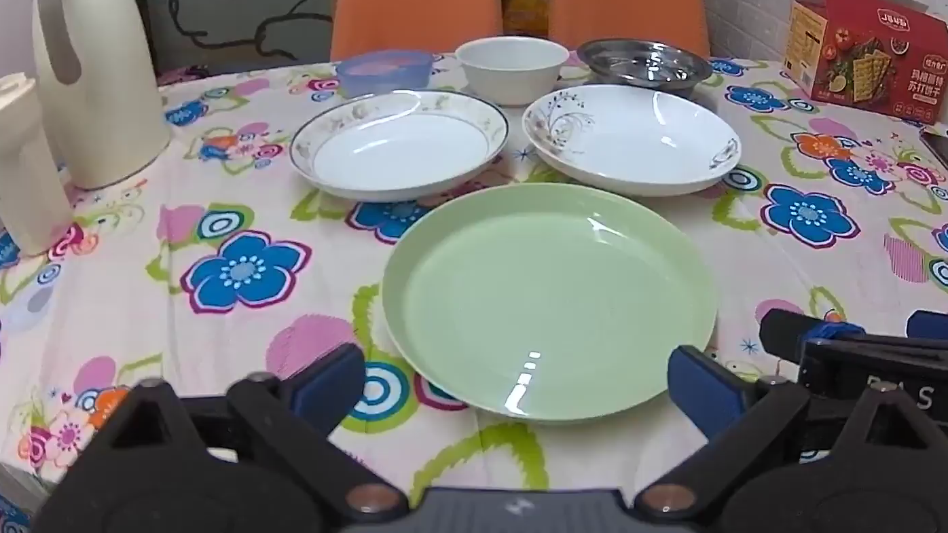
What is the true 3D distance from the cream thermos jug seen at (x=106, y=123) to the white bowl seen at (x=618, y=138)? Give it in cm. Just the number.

49.3

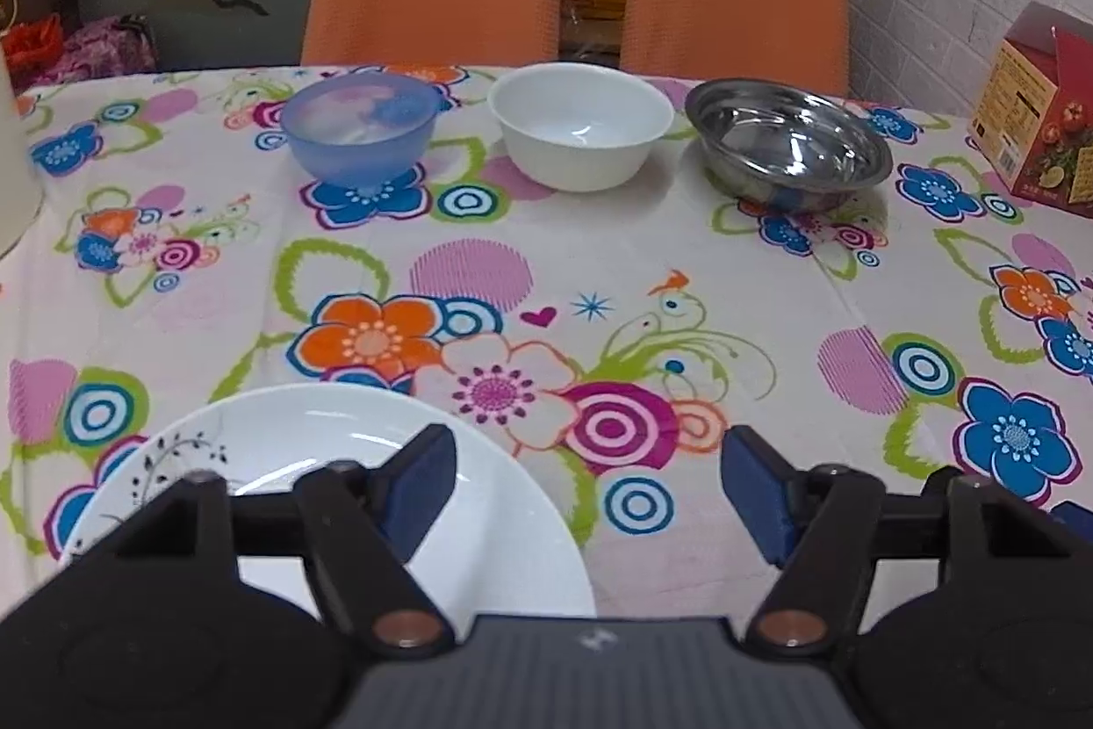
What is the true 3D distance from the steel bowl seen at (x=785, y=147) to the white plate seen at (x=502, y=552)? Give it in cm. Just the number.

35.4

